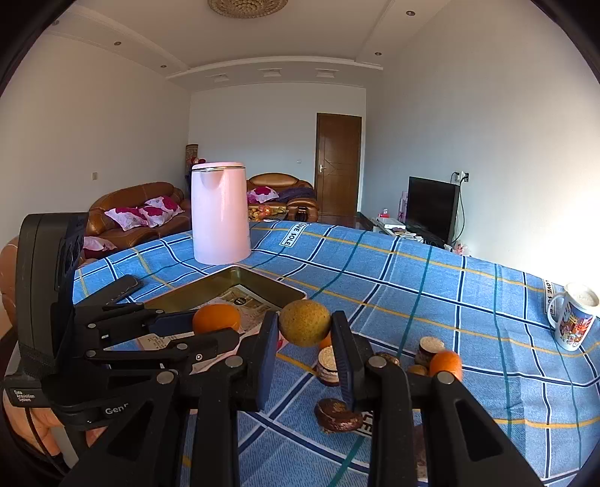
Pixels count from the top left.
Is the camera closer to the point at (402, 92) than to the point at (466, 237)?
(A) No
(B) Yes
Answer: (A)
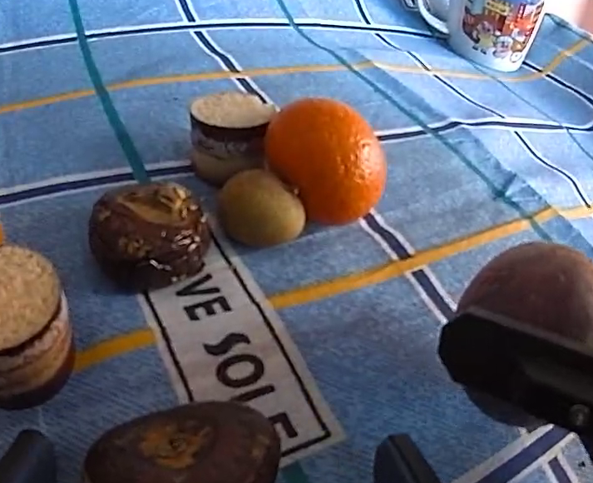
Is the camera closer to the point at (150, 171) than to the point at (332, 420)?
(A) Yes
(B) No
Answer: (B)
